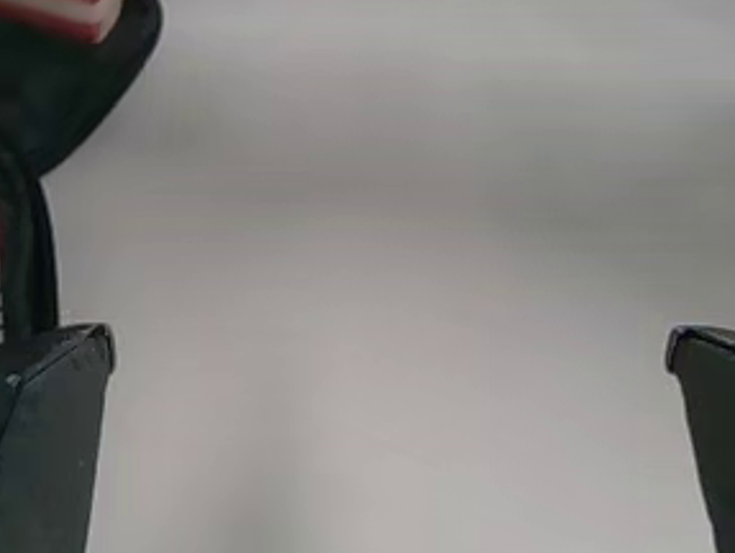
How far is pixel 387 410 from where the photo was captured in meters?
0.233

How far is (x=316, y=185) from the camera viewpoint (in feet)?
0.915

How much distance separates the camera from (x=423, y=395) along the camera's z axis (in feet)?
0.774

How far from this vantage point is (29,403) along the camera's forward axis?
0.249 ft

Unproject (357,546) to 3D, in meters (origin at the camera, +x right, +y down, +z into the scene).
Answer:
(-0.002, 0.056, 0.211)

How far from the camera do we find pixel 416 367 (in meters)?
0.241

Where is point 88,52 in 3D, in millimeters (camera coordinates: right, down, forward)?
(-84, -67, 299)

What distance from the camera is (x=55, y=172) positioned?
0.903ft

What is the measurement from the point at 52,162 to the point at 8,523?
0.221 metres

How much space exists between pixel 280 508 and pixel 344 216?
0.287ft

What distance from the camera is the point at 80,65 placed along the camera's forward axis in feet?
0.968

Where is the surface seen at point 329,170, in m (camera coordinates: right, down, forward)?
(-0.011, -0.030, 0.284)

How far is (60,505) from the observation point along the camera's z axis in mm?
82

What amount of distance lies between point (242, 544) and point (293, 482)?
0.018 meters

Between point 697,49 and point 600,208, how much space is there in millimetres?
87

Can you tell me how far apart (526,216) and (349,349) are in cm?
6.7

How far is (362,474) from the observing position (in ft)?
0.727
